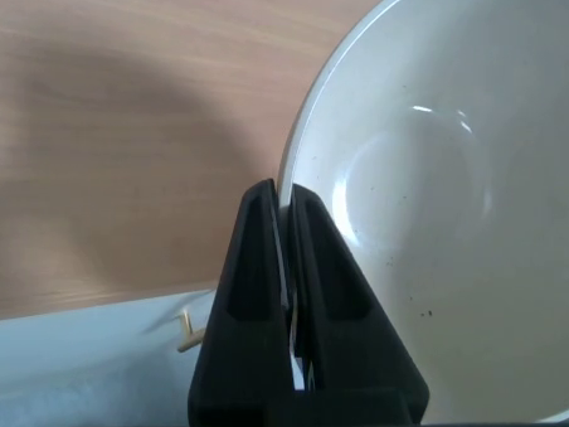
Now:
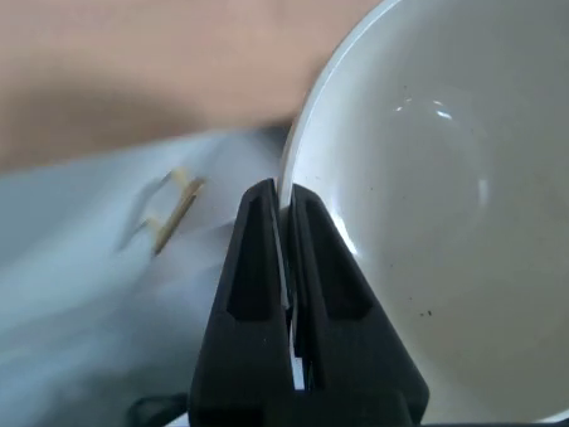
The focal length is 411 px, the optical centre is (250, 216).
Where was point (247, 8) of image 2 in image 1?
hidden
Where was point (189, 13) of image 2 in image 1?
[266, 148]
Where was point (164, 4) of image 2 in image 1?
[243, 137]
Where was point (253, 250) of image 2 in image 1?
on the gripper
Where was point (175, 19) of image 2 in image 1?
[251, 156]
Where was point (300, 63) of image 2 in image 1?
hidden
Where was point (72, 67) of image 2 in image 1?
[138, 211]
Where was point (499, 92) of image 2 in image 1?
out of view
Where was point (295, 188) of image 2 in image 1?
on the gripper
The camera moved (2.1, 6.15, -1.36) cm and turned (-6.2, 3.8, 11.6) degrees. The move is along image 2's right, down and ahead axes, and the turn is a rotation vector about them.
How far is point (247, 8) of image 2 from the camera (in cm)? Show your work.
In image 1: hidden, so can't triangulate
Estimated depth ≈ 29.3 cm
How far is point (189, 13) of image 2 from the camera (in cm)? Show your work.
In image 1: (266, 148)
Lens distortion: small
With the camera's turn undone = (266, 148) rotated by (6.2, -3.8, -11.6) degrees = (220, 102)
Shift in y = 102 - 13 = 89 px
Pixels from centre = 102 - 216 = -114 px
Depth = (focal length · move down - pixels from centre · move ahead) / shift = (411 · 6.15 - (-114) · (-1.36)) / 89 = (2527.65 - 155.04) / 89 = 2372.61 / 89 = 26.7 cm
